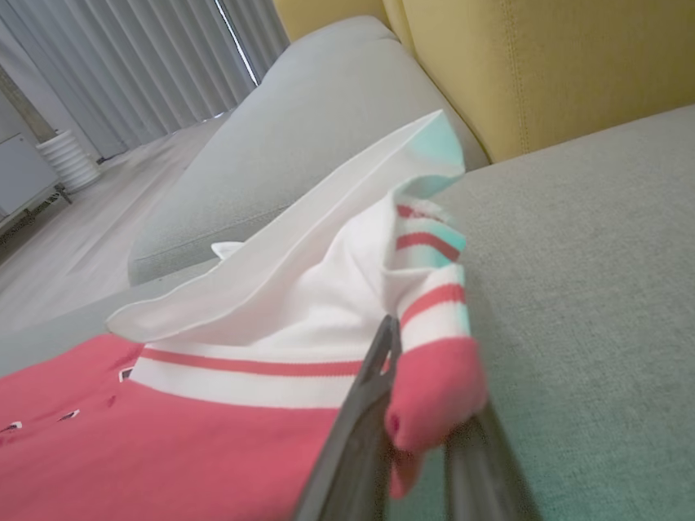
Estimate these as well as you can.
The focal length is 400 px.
[request] the camera and the point at (80, 77) less than 150 centimeters apart?
[reply] no
[request] the camera and the point at (493, 355) less than 30 centimeters apart?
[reply] yes
[request] the camera and the point at (603, 346) less than 30 centimeters apart?
[reply] yes
[request] the camera and the point at (548, 262) less than 10 centimeters apart?
[reply] no
